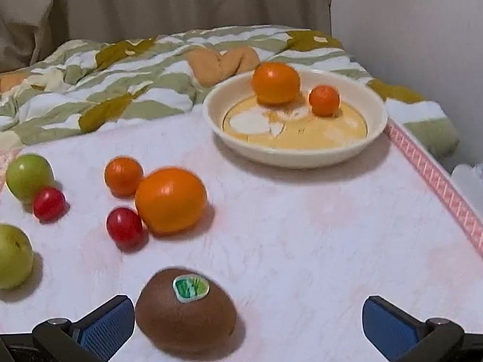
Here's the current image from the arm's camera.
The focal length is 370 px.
- Please report the distance between the lens and the small orange at [324, 100]. Tell me briefly.
- Somewhere near 39.4 cm.
- How far should the jaws open to grab the small orange at [324, 100]? Answer in a sentence.
- My estimate is 3.7 cm.
- Which is nearer to the camera, would you say: the cream bowl at [380, 128] or the brown kiwi at [186, 320]? Answer in a sentence.
- The brown kiwi is closer.
